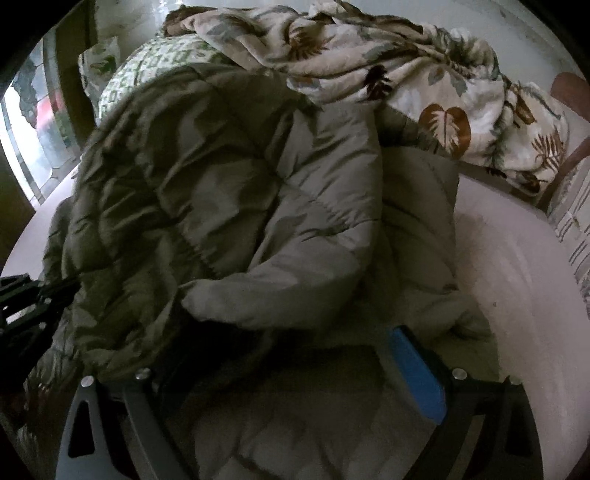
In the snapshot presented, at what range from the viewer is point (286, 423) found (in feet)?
0.336

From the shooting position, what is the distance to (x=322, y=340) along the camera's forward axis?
0.408ft

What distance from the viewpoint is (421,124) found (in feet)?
1.067

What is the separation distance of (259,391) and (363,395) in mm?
61

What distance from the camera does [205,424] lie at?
100 mm

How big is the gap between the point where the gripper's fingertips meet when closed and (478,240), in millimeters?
277

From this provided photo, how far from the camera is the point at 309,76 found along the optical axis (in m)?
0.323

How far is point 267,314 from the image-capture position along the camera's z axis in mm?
97

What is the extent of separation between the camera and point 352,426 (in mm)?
100

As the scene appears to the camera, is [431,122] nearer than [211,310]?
No

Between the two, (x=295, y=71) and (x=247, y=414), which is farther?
(x=295, y=71)

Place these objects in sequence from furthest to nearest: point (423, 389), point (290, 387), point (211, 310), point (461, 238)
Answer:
point (461, 238), point (290, 387), point (211, 310), point (423, 389)

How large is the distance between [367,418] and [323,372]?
0.129 ft

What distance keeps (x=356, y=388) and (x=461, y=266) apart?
198 millimetres

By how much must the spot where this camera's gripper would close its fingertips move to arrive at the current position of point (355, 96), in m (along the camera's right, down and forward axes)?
(0.103, -0.336, 0.202)

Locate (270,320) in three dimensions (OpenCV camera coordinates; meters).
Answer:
(-0.012, 0.027, 0.098)

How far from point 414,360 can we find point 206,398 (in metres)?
0.116

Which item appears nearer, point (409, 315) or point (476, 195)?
point (409, 315)

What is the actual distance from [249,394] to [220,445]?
38 millimetres

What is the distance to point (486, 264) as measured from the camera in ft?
0.706

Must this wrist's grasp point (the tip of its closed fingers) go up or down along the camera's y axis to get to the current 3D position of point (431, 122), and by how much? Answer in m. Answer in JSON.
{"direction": "up", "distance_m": 0.293}

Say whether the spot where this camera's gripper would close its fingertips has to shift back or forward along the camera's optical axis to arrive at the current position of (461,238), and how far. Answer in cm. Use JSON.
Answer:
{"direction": "forward", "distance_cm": 11.4}

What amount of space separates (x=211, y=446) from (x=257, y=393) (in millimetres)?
46

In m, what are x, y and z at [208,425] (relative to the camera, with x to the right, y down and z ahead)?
(-0.052, 0.096, 0.100)

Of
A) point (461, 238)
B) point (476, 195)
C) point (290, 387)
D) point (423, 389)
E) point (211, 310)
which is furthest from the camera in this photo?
point (476, 195)

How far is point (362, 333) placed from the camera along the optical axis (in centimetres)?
12.5

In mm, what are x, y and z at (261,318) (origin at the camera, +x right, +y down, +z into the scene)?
(-16, 26, 97)
